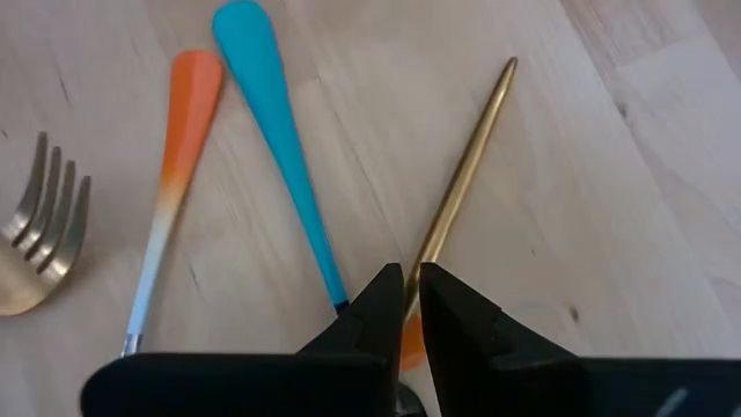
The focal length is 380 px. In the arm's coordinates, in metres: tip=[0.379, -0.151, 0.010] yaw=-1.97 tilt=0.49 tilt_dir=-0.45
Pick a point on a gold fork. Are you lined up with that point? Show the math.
Gold fork: pixel (462, 174)
Spot straight below the gripper: (402, 276)
Error right in the picture ≈ 0.021 m
Error up in the picture ≈ 0.035 m
Picture right, in the arm's axes = (cos(yaw), sin(yaw)) = (cos(-1.97), sin(-1.97)) = (-0.389, -0.921)
Picture up, in the arm's axes = (-sin(yaw), cos(yaw)) = (0.921, -0.389)
Move = error right × picture right + error up × picture up = 0.021 × (-0.389, -0.921) + 0.035 × (0.921, -0.389) = (0.024, -0.033) m
Target = tip + move = (0.379, -0.151) + (0.024, -0.033) = (0.403, -0.184) m
Distance to move = √(0.024² + (-0.033)²) = 0.041 m
Lined up (within 0.02 m)? 0.041 ≥ 0.02, so no
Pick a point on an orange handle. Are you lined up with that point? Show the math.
Orange handle: pixel (411, 345)
Spot straight below the gripper: (402, 276)
Error right in the picture ≈ 0.003 m
Error up in the picture ≈ -0.022 m
Picture right, in the arm's axes = (cos(yaw), sin(yaw)) = (cos(-1.97), sin(-1.97)) = (-0.389, -0.921)
Picture up, in the arm's axes = (-sin(yaw), cos(yaw)) = (0.921, -0.389)
Move = error right × picture right + error up × picture up = 0.003 × (-0.389, -0.921) + (-0.022) × (0.921, -0.389) = (-0.021, 0.006) m
Target = tip + move = (0.379, -0.151) + (-0.021, 0.006) = (0.358, -0.145) m
Distance to move = √((-0.021)² + 0.006²) = 0.022 m
Lined up (within 0.02 m)? 0.022 ≥ 0.02, so no
